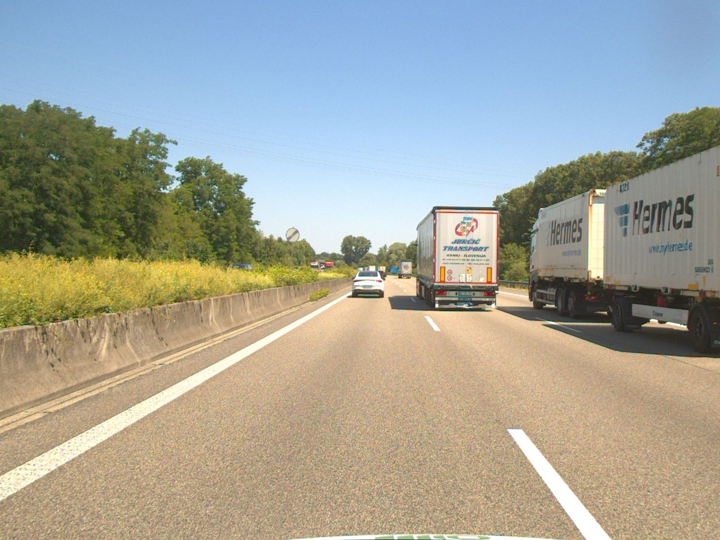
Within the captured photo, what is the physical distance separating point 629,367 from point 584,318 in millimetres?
11844

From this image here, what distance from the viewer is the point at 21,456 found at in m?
5.98

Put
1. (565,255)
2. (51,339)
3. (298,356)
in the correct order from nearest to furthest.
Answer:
(51,339) < (298,356) < (565,255)

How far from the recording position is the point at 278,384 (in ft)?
32.1

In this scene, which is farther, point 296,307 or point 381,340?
point 296,307

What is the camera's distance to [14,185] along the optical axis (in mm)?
57385

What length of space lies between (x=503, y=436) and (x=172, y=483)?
3.07m

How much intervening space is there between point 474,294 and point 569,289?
152 inches

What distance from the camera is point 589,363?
1206 cm

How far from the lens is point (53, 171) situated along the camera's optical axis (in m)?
56.8

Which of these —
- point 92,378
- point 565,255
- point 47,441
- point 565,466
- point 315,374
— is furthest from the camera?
point 565,255

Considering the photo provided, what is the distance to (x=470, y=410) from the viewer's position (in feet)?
26.3

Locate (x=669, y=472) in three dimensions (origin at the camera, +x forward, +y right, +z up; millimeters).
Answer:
(5519, 2393, -1494)

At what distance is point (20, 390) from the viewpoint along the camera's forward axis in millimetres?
7969

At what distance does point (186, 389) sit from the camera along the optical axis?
30.9 feet

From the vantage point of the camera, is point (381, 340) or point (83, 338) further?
point (381, 340)

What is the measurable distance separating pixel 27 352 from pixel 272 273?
69.4 ft

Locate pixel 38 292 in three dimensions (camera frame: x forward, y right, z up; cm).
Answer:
(940, -406, -27)

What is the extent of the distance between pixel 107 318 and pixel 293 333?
7436 millimetres

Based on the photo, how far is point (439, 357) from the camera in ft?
42.6

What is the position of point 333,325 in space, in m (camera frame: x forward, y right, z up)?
(20.78, -0.76, -1.50)

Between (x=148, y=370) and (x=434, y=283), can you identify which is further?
(x=434, y=283)

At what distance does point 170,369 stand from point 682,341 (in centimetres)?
1131
